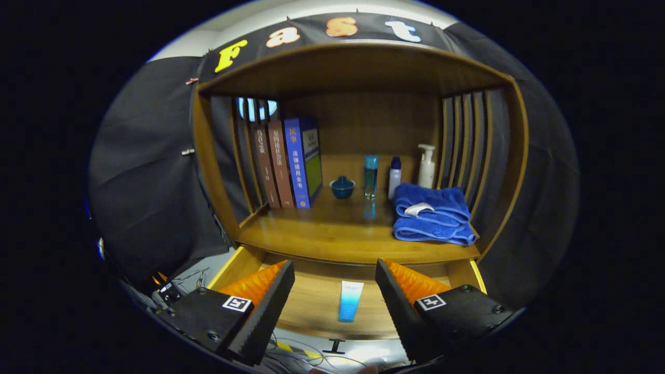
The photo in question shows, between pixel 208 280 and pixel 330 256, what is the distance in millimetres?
1156

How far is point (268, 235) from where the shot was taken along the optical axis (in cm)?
35.7

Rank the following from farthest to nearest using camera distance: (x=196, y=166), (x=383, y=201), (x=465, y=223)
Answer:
(x=196, y=166)
(x=383, y=201)
(x=465, y=223)

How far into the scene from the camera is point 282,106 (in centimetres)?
49.6

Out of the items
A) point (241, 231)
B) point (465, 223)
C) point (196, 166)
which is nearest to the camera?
point (465, 223)

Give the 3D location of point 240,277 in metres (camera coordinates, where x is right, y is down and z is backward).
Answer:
(-0.216, 0.214, -0.290)

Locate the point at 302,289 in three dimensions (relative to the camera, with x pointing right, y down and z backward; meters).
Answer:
(-0.080, 0.251, -0.326)

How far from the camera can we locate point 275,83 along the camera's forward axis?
11.66 inches

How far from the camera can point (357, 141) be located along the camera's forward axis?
53.4cm

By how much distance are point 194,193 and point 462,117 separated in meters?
1.476

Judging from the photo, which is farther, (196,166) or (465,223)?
(196,166)

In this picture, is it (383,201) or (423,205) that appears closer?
(423,205)

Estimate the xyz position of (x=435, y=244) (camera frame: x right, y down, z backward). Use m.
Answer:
(0.197, 0.117, -0.286)

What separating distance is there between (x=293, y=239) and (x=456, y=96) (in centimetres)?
60.2

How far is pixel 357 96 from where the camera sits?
463 mm

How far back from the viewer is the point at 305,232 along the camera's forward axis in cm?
36.7

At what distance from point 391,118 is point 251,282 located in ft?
1.874

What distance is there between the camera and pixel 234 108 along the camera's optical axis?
30.4cm

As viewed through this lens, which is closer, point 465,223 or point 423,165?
point 465,223

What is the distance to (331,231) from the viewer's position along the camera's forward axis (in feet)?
1.211

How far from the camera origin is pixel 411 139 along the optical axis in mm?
496

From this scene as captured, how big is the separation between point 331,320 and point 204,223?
1216 mm

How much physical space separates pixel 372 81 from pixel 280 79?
0.735 ft
